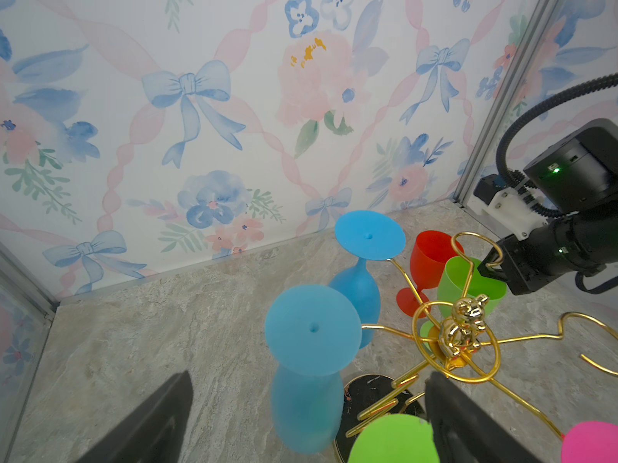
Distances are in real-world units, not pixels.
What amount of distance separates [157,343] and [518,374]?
0.676 metres

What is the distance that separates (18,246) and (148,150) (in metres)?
0.304

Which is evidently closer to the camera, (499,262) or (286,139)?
(499,262)

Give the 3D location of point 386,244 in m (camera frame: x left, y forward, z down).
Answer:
(-0.080, 0.270, 0.013)

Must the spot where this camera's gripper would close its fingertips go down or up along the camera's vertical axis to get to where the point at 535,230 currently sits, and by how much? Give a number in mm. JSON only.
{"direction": "up", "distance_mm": 53}

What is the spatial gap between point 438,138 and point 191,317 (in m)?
0.763

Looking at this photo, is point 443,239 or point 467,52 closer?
point 443,239

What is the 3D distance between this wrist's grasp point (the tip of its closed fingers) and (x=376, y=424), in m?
0.090

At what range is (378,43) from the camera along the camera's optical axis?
21.04 inches

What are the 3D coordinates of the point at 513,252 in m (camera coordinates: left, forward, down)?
(-0.257, 0.327, 0.026)

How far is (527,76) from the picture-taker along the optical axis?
671mm

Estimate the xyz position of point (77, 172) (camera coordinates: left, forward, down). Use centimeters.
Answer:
(41.2, 46.1, -9.8)

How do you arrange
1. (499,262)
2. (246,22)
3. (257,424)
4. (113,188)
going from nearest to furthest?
(499,262), (257,424), (246,22), (113,188)

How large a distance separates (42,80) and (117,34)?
125 millimetres

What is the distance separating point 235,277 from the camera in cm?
61.3

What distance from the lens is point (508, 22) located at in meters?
0.611

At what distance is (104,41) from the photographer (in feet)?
1.260

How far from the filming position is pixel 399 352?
49.4cm

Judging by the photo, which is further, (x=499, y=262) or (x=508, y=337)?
(x=508, y=337)

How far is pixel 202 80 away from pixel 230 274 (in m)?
0.380

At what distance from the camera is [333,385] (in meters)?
0.245

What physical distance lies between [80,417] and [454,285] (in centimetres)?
62.3

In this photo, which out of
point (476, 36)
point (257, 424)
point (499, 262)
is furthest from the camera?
point (476, 36)

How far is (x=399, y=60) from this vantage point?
56.9 cm

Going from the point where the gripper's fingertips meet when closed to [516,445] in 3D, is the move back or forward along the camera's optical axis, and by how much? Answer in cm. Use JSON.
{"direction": "back", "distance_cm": 3.3}

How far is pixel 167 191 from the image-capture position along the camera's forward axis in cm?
54.2

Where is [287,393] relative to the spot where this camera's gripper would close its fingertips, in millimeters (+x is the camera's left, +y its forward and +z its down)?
(19, 141, 88)
